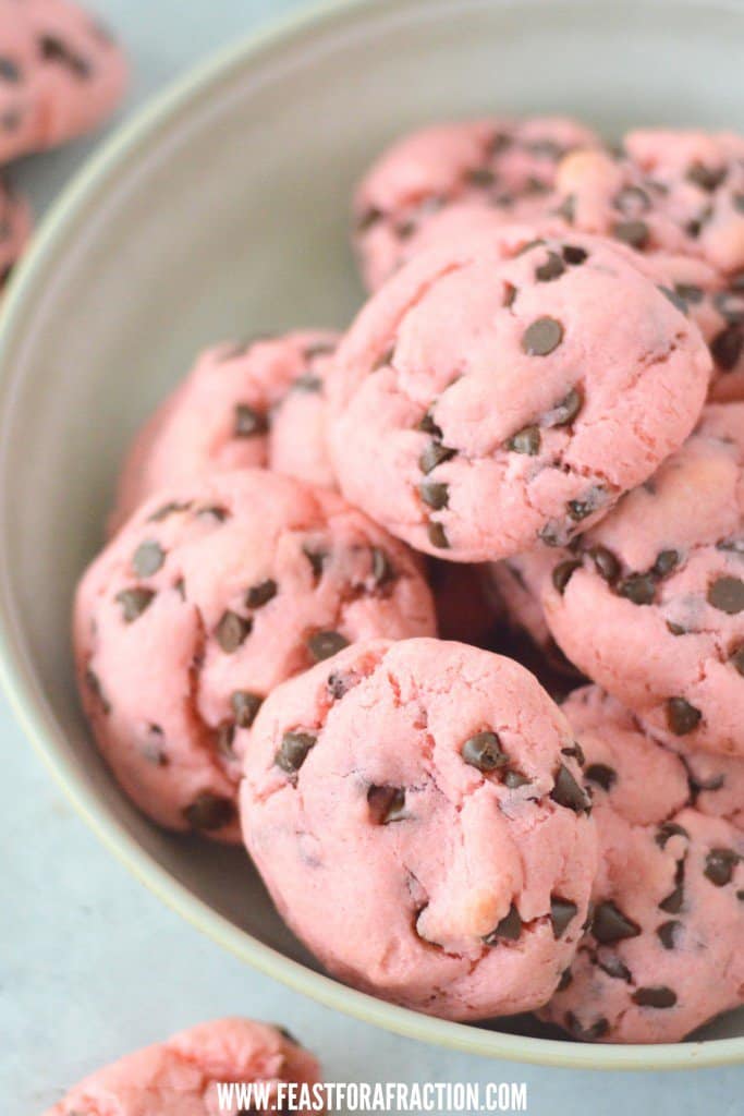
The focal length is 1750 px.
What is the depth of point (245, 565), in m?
0.272
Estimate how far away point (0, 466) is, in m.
0.300
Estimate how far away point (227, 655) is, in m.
0.271
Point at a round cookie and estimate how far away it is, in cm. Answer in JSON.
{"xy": [510, 390], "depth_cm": 25.5}
